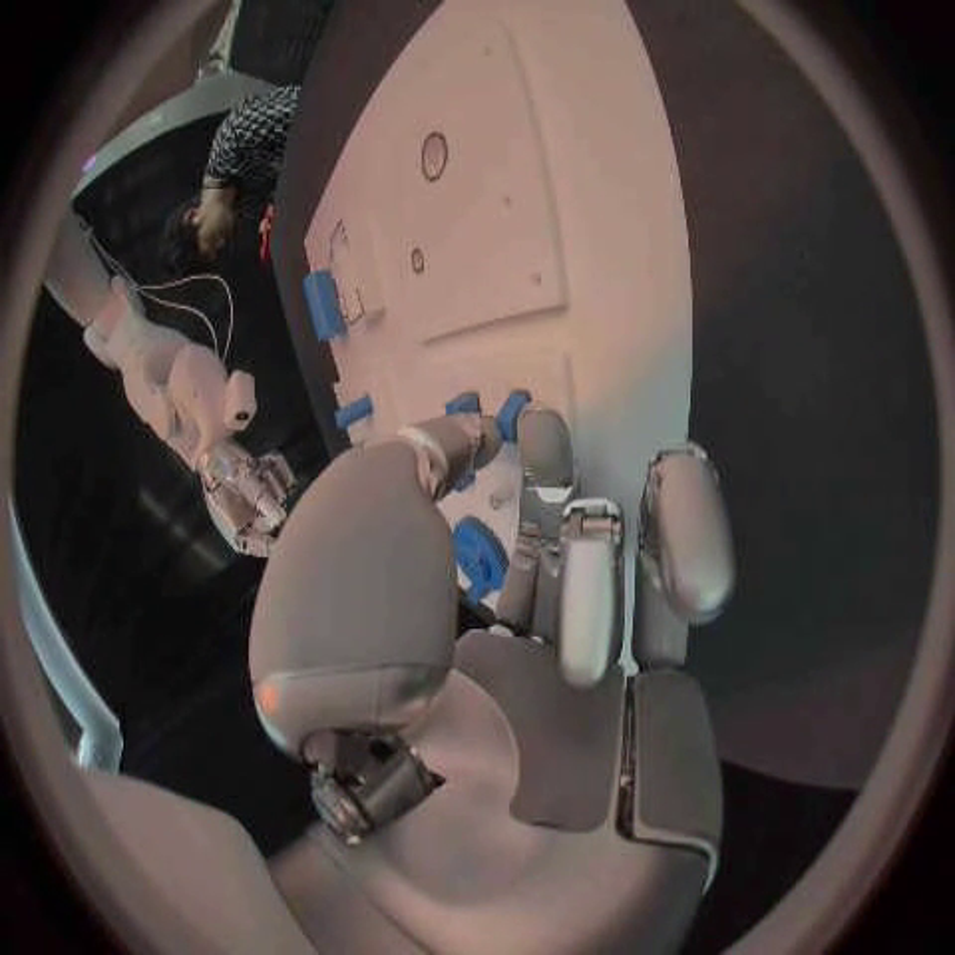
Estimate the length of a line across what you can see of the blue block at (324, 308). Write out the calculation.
Actual size ≈ 6.4 cm
Endpoints: (315, 271), (332, 339)
Size in pixels = √((332 - 315)² + (339 - 271)²) = 70 px
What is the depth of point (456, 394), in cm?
16.7
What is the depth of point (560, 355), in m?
0.113
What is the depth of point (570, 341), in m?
0.110
